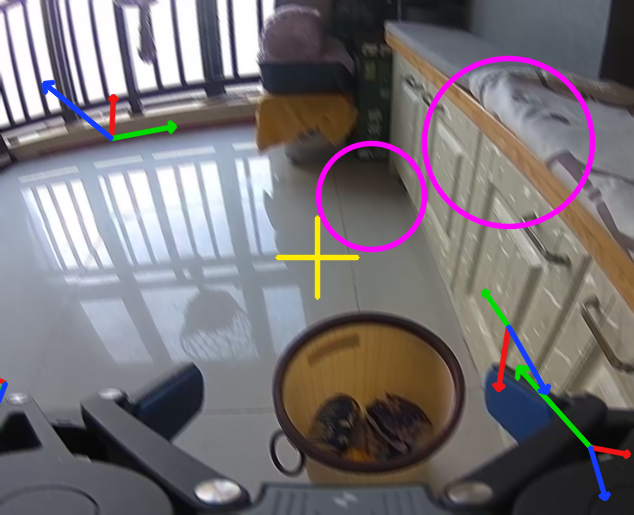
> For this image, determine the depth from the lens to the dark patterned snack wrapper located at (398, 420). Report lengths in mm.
I'd say 604 millimeters.
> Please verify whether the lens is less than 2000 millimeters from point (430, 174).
Yes
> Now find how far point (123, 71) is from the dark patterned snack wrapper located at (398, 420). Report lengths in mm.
approx 1999 millimeters
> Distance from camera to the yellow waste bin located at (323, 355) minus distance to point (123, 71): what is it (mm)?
Roughly -1197 millimeters.
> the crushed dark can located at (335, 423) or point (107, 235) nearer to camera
Should be the crushed dark can located at (335, 423).
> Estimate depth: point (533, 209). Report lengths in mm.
Close to 511 millimeters.
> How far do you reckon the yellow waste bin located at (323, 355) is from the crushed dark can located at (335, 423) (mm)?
It's about 116 millimeters.
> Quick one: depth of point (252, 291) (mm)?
1040 millimeters, roughly.
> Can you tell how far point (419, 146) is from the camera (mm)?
1060 millimeters.
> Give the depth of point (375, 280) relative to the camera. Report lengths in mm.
1046 millimeters from the camera.
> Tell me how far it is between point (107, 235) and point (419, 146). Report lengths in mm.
The distance is about 995 millimeters.
